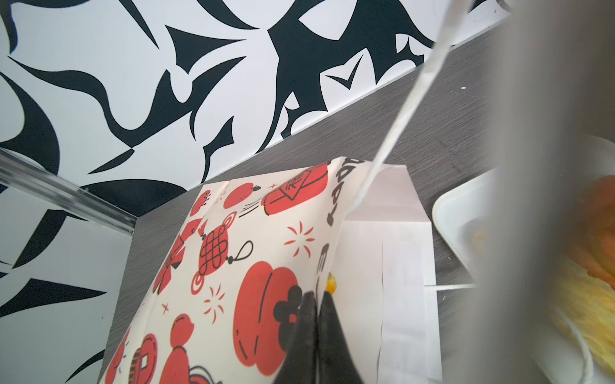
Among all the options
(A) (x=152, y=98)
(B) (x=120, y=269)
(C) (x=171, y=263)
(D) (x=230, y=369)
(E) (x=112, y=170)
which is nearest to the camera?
(D) (x=230, y=369)

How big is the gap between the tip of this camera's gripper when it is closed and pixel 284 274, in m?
0.029

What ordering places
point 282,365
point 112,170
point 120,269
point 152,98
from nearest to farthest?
point 282,365 < point 152,98 < point 112,170 < point 120,269

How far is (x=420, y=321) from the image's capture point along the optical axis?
0.224 metres

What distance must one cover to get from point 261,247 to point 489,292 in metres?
0.242

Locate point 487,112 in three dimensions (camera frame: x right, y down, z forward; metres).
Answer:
(0.275, -0.107, 0.340)

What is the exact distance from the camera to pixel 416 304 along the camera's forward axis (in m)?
0.232

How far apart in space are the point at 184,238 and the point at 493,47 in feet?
1.972

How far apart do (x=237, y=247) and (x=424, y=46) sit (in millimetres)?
534

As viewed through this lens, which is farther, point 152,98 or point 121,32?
point 152,98

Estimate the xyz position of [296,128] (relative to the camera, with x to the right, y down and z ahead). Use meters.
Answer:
(-0.041, -0.121, 0.495)

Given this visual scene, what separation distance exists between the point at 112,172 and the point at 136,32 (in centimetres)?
26.9

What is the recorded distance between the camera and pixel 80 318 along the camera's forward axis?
1.242 ft

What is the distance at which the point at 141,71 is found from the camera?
1.130 feet

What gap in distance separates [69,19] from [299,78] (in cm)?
33.1

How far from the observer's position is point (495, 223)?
25.2 cm

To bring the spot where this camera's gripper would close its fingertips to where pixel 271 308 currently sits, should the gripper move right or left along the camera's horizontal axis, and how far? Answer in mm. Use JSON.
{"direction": "left", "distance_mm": 22}

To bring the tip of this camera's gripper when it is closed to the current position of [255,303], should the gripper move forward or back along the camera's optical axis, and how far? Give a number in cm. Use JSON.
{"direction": "forward", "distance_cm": 2.4}

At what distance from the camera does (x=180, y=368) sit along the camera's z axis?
13.2 cm

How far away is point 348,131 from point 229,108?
24.0cm

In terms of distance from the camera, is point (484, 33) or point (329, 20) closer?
point (329, 20)

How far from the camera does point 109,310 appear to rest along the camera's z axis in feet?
1.385

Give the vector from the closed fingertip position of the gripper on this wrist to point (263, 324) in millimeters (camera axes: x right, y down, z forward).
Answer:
(-25, 16, 16)

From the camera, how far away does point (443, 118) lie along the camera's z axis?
362mm

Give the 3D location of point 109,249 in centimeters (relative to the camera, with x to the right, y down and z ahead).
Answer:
(-44.8, 13.4, 46.6)

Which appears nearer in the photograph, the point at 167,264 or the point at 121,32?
the point at 167,264

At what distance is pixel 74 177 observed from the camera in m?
0.420
